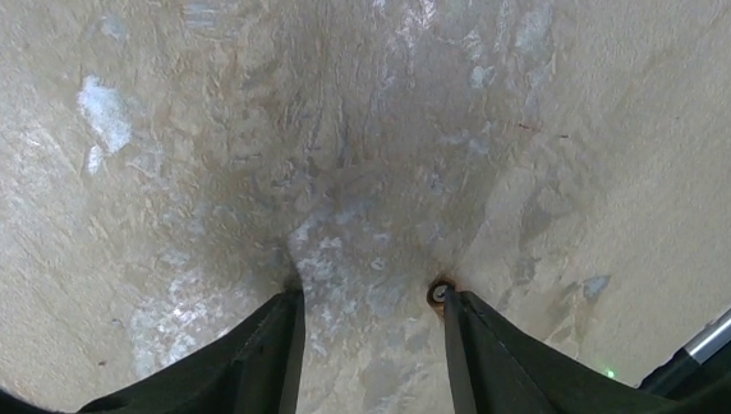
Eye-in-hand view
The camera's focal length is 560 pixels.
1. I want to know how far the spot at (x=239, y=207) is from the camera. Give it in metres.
around 0.136 metres
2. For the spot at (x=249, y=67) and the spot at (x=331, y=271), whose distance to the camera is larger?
the spot at (x=331, y=271)
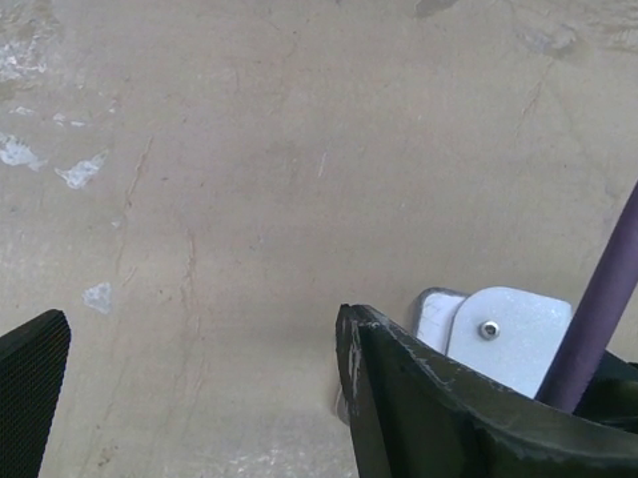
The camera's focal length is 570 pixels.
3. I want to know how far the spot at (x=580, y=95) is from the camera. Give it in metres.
around 0.413 metres
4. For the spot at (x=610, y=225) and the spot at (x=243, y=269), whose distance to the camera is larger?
the spot at (x=610, y=225)
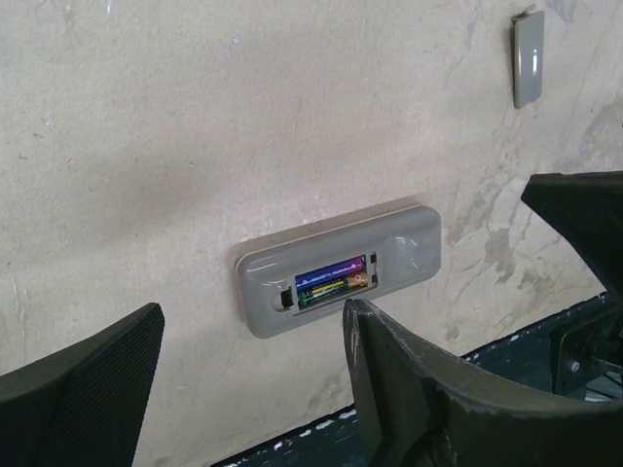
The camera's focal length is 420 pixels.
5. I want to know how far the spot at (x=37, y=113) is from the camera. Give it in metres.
around 0.168 metres
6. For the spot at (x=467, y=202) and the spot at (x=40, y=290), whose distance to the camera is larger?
the spot at (x=467, y=202)
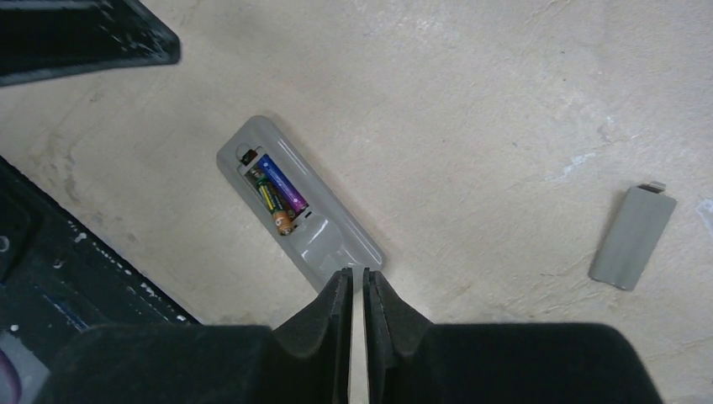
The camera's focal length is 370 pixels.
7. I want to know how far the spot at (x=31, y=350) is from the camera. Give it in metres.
around 0.297 metres
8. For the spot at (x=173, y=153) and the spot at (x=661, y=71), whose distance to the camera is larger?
the spot at (x=173, y=153)
